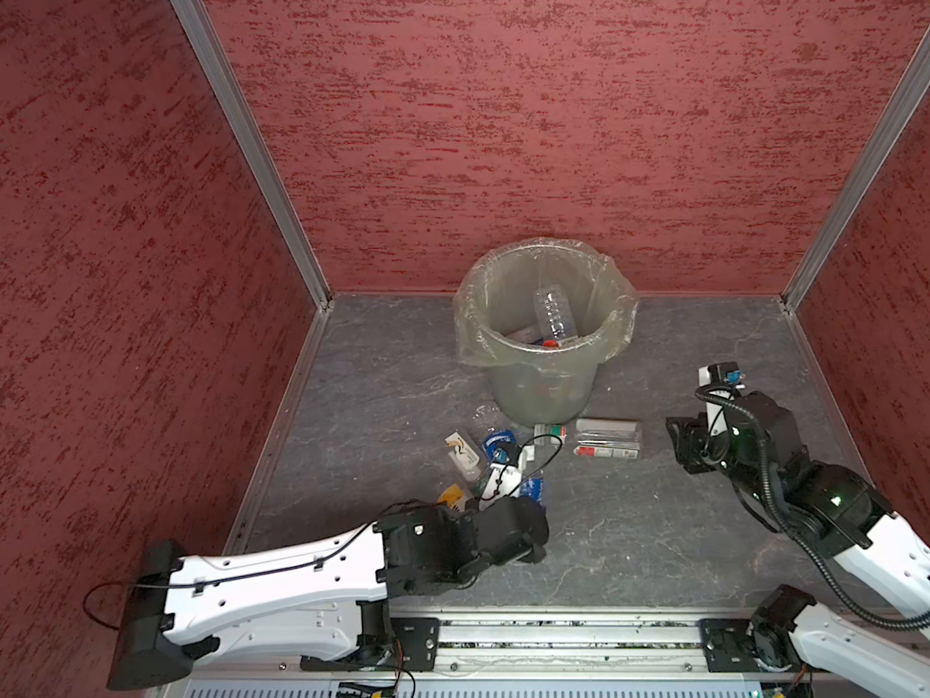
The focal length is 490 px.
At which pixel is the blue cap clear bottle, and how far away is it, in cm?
(553, 304), 99.9 cm
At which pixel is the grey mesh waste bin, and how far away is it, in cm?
(573, 310), 98.2 cm
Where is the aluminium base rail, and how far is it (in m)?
(486, 650), 0.765 m
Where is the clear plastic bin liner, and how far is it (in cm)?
(573, 310), 98.2 cm
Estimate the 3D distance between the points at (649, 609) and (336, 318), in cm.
93.4
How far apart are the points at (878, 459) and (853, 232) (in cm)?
46.7
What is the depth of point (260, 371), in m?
1.025
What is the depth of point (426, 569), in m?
0.478
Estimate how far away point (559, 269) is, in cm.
95.2
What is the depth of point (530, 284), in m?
0.969
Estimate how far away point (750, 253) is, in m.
1.168
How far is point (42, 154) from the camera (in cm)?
56.0
